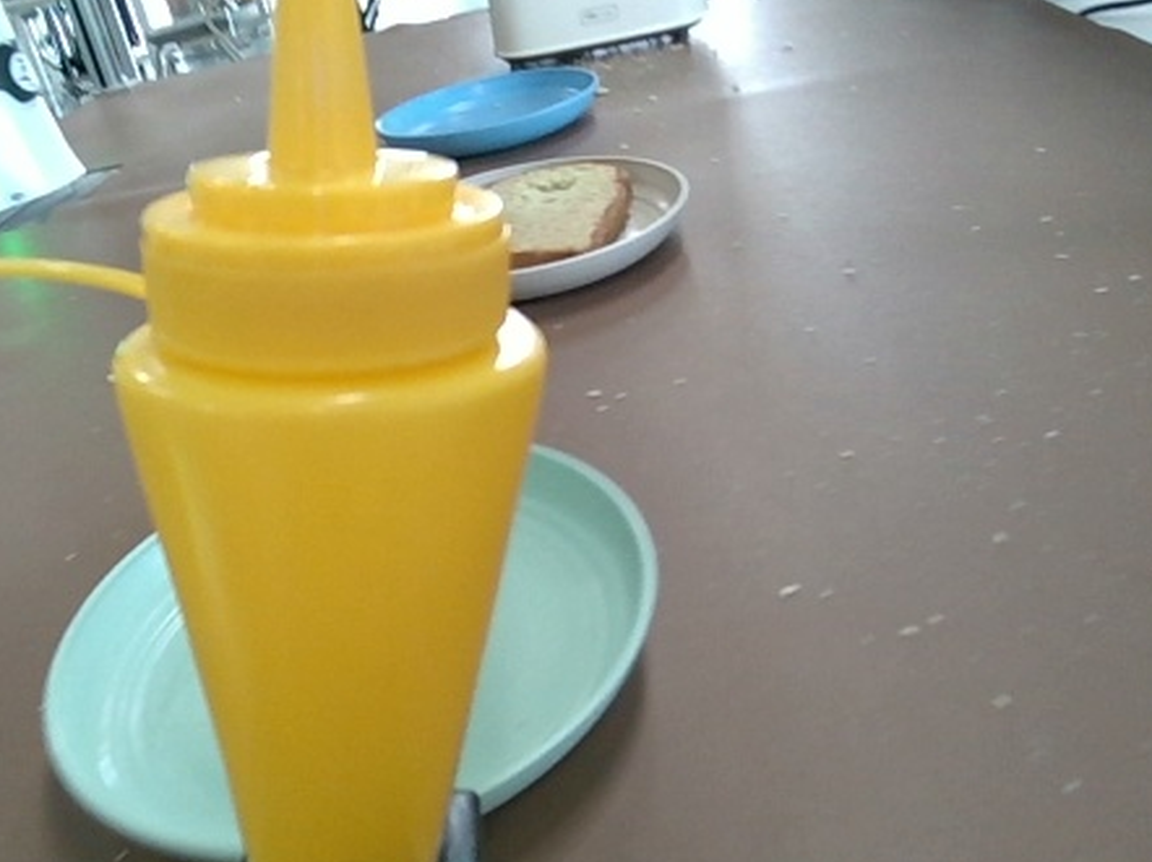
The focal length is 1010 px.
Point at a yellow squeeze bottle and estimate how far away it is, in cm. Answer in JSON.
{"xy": [329, 378], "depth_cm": 9.0}
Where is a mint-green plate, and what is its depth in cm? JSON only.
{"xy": [129, 727], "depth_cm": 32.2}
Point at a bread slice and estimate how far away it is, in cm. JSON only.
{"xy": [569, 209], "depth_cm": 61.1}
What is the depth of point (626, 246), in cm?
54.5
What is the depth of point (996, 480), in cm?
35.2
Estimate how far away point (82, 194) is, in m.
1.03
